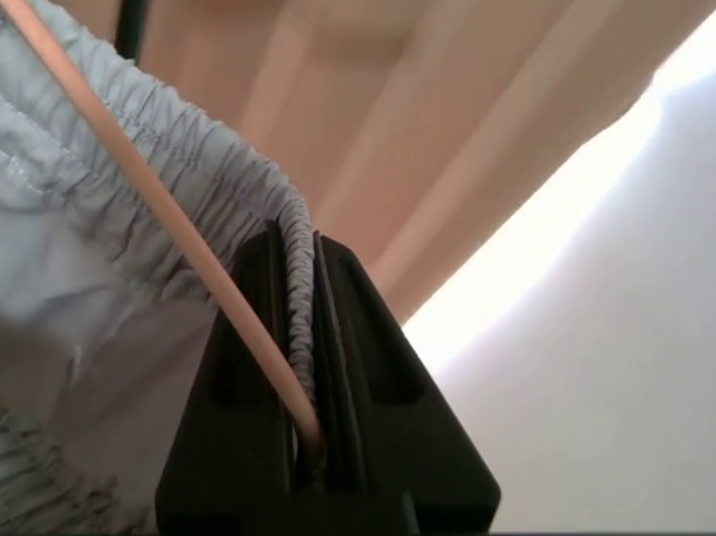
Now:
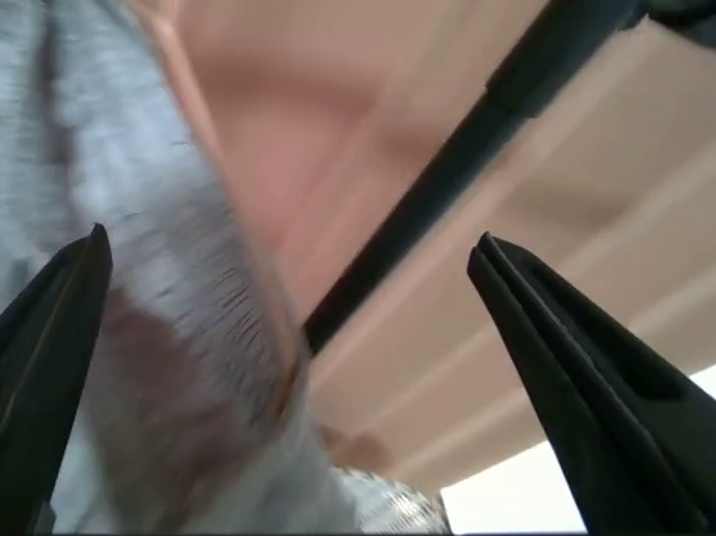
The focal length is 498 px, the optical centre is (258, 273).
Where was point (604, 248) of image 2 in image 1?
[420, 68]
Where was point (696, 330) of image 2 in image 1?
[516, 138]
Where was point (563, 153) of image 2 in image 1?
out of view
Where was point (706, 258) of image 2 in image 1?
[502, 63]
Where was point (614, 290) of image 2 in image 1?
[440, 109]
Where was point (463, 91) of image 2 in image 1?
out of view
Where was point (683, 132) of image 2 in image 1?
out of view
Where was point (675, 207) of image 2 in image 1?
[463, 16]
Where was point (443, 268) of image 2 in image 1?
[287, 105]
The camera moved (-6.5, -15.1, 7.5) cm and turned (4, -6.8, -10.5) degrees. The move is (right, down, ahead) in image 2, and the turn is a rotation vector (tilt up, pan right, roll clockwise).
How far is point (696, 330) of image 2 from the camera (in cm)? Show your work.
In image 1: (516, 138)
Lens distortion: too large to triangulate
Depth ≈ 66.1 cm
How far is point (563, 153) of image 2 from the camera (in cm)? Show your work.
In image 1: out of view, so can't triangulate
Depth ≈ 45.2 cm
